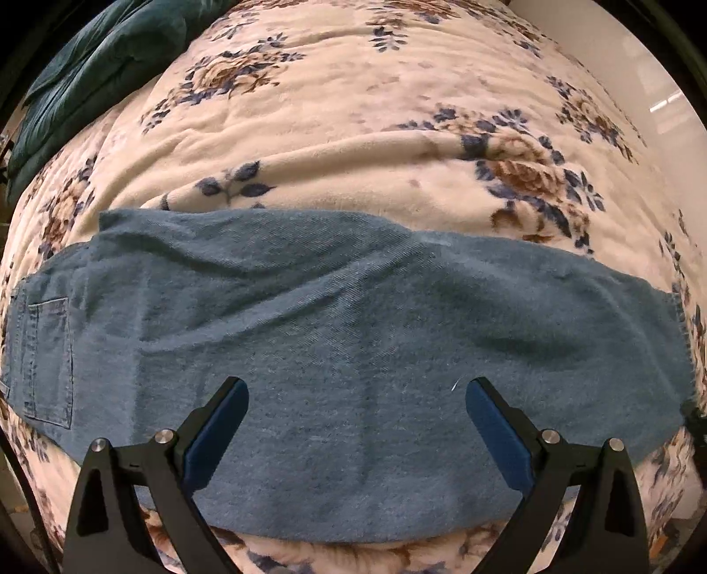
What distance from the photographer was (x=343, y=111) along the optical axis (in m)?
0.24

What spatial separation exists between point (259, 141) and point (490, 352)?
0.27m

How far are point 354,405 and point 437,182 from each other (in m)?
0.19

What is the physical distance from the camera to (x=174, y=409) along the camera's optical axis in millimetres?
133

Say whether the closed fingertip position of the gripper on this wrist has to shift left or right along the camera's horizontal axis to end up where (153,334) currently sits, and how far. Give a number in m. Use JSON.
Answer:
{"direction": "left", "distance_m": 0.138}

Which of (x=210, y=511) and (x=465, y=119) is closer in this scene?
(x=210, y=511)

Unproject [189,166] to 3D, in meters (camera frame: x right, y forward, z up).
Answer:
(-0.171, 0.219, 0.139)

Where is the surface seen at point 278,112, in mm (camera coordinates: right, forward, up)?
(-84, 237, 204)

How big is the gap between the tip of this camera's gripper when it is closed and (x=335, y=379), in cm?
1.6

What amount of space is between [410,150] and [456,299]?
15.1 cm

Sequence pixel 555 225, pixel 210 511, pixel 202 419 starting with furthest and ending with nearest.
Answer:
pixel 555 225
pixel 210 511
pixel 202 419

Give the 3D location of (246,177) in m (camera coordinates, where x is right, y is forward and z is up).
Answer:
(-0.093, 0.204, 0.105)

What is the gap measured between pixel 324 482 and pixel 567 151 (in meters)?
0.43

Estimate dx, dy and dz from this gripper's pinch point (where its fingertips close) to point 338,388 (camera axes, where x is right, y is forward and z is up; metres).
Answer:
(-0.009, 0.009, -0.011)

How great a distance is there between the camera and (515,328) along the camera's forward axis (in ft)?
0.46

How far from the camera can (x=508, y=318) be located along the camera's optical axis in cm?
14.3

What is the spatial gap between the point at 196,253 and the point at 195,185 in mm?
95

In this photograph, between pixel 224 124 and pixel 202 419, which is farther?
pixel 224 124

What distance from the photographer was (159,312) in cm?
15.3

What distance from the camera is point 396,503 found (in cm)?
11.6

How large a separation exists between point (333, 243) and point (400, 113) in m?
0.19

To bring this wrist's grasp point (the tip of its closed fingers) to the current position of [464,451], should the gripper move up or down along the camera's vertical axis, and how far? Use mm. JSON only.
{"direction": "down", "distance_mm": 48}

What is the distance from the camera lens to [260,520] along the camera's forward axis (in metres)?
0.11

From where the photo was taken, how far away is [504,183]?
0.21 metres

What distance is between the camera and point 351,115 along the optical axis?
23.3cm

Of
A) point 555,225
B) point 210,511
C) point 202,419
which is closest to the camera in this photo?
point 202,419

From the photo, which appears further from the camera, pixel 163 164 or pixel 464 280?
pixel 163 164
